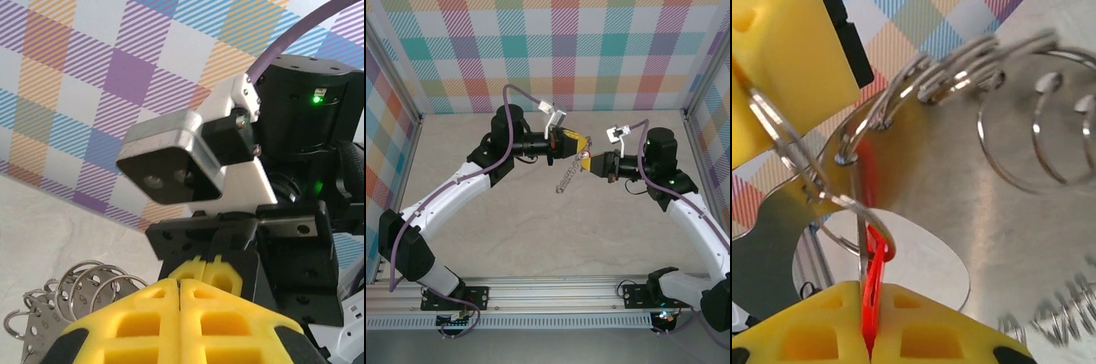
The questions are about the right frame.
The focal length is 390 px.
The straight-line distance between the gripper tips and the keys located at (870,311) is 2.2 centimeters.
